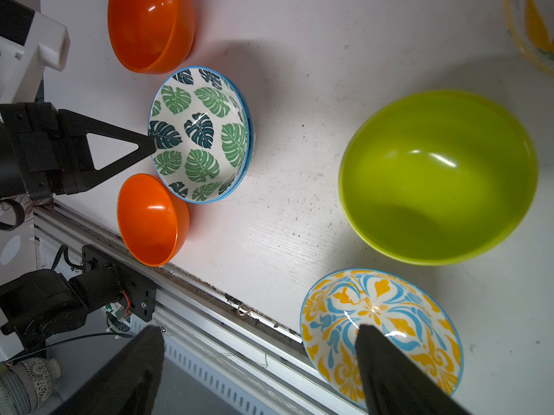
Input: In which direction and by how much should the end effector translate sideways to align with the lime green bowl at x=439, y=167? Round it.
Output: The left-right offset of the lime green bowl at x=439, y=167 with respect to the end effector is 15 centimeters right.
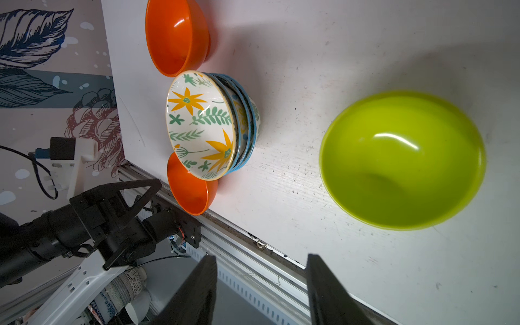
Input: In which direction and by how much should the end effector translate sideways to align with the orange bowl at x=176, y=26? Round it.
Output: The left-right offset of the orange bowl at x=176, y=26 with respect to the end effector is 14 centimeters left.
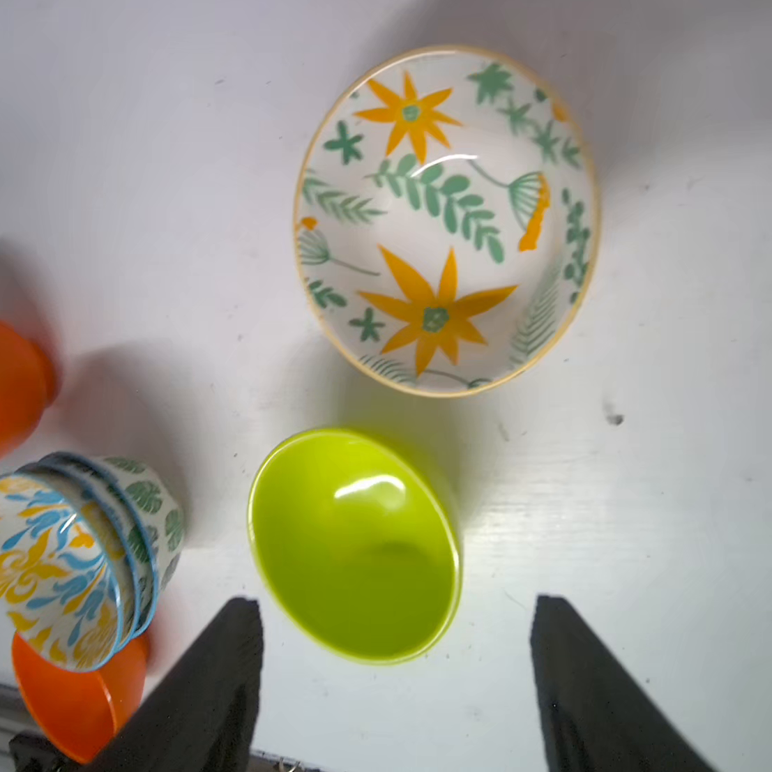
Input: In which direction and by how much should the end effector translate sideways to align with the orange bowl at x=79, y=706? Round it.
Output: The left-right offset of the orange bowl at x=79, y=706 with respect to the end effector is 25 centimeters left.
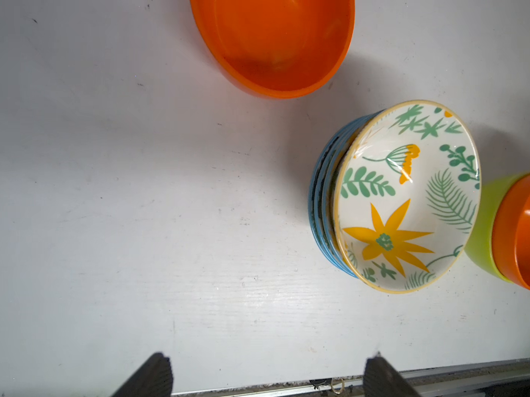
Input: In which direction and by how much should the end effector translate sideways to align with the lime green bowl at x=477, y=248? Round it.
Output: The left-right offset of the lime green bowl at x=477, y=248 with respect to the end effector is 22 centimeters right.
